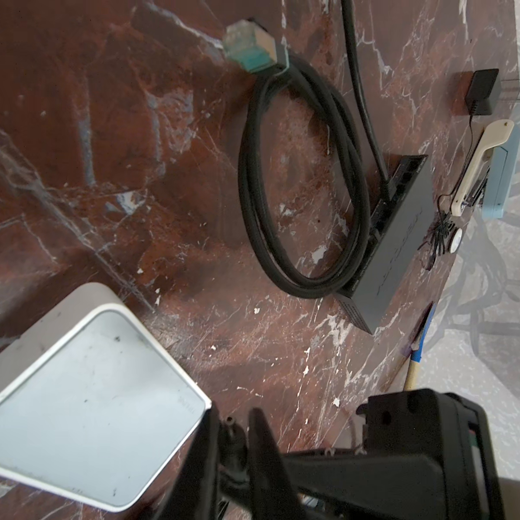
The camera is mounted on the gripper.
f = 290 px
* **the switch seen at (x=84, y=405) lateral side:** Left.
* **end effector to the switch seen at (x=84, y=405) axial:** 0.02m.
